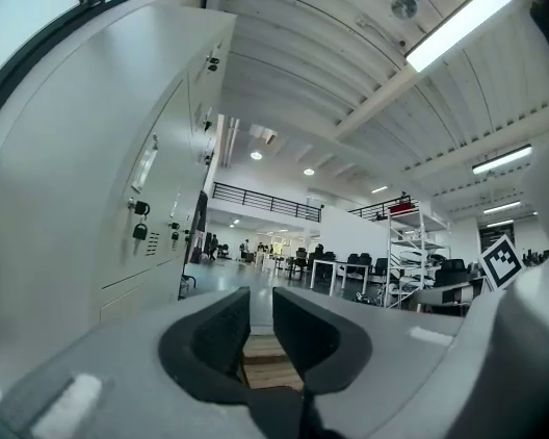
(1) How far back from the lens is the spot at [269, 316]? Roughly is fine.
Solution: 1.7 m
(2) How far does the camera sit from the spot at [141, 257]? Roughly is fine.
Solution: 0.3 m
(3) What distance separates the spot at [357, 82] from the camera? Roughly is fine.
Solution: 1.3 m
